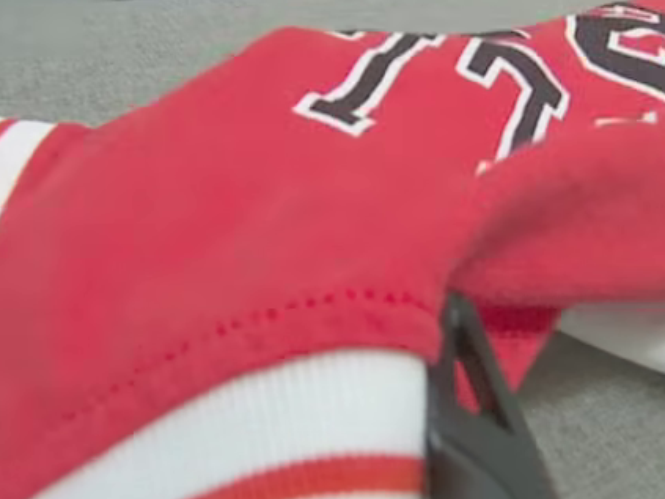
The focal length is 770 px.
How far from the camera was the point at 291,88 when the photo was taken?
0.137 metres

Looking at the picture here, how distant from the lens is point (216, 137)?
0.412 feet

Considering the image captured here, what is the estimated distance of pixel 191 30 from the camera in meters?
0.284

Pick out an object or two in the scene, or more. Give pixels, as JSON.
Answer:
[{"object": "garment", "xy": [310, 206]}, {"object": "hem", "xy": [247, 443]}]

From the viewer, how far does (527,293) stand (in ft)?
0.388

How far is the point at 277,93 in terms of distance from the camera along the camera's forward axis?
135 mm

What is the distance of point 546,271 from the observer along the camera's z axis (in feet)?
0.388

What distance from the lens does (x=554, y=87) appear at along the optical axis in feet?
0.500

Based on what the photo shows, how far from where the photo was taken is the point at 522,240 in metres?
0.115
